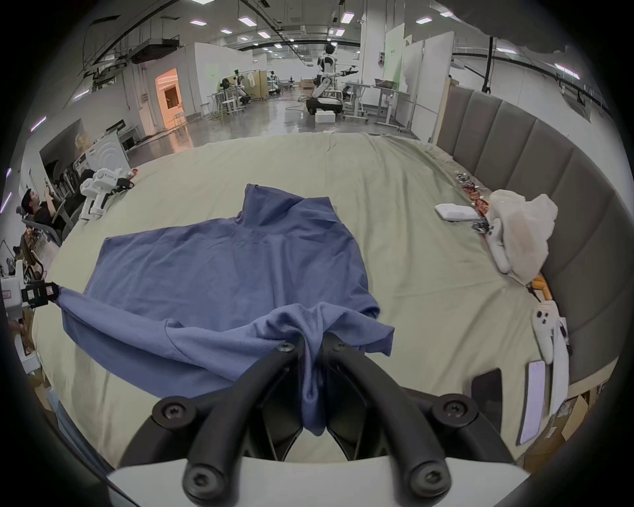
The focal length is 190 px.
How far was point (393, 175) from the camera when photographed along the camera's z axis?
463 millimetres

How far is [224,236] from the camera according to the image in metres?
0.313

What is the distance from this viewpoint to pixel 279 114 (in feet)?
10.655

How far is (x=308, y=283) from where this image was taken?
0.263m

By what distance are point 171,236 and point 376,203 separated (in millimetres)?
440

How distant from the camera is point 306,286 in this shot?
260 mm

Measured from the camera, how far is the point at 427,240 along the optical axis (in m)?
0.315

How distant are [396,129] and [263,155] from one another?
10.453 ft

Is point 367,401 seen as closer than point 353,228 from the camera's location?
Yes

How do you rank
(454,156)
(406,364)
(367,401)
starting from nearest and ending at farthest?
1. (367,401)
2. (406,364)
3. (454,156)

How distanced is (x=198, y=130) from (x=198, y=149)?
4047 mm

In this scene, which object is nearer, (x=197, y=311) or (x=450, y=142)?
(x=197, y=311)

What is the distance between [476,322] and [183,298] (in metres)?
0.465

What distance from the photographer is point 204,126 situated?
3.335 meters

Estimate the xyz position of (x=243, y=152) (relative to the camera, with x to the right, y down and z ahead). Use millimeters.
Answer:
(-266, -368, 581)

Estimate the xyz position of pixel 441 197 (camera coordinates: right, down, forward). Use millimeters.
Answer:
(326, -149, 406)

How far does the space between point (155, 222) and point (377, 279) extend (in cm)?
51.5

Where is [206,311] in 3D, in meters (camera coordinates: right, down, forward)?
(-0.158, 0.082, 0.230)

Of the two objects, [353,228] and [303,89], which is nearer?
[353,228]

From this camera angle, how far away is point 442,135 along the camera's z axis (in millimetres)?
629

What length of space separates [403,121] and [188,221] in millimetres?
3700

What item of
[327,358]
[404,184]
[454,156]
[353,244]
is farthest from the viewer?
[454,156]

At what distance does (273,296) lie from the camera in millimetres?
248
